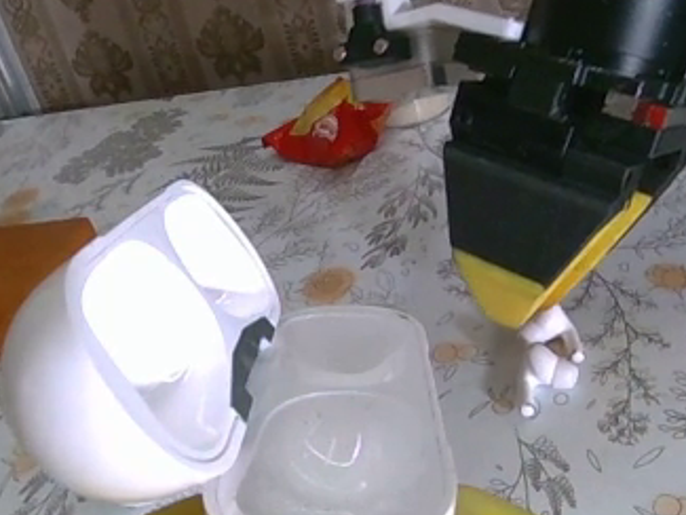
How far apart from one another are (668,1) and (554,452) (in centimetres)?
15.9

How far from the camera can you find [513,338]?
359mm

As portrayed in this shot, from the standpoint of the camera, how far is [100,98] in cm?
83.2

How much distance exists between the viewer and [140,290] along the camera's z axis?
7.6cm

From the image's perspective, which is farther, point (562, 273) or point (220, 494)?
point (562, 273)

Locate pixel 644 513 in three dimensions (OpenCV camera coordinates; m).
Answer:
(0.099, 0.084, 0.272)

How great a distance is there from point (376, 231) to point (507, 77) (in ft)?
0.702

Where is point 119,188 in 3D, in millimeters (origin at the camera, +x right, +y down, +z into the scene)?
(-163, -50, 593)

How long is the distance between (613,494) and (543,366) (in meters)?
0.060

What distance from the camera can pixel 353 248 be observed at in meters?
0.451

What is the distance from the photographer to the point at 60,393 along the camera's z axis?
0.061m

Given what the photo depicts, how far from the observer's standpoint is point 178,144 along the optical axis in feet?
2.097

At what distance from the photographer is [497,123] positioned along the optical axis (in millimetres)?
272

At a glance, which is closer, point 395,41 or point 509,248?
point 509,248

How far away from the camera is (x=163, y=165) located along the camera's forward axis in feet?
2.007

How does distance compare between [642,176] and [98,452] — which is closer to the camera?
[98,452]

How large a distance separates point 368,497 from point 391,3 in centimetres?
25.7
